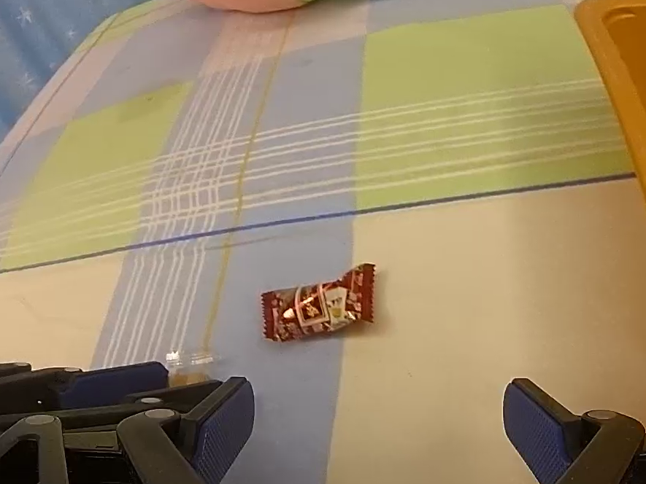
The longest measurement of the red foil candy @ (325,307) is around 2.0 inches.
The breadth of the red foil candy @ (325,307) is about 0.8 inches.
The camera sees the red foil candy @ (325,307) at a depth of 9.1 inches.
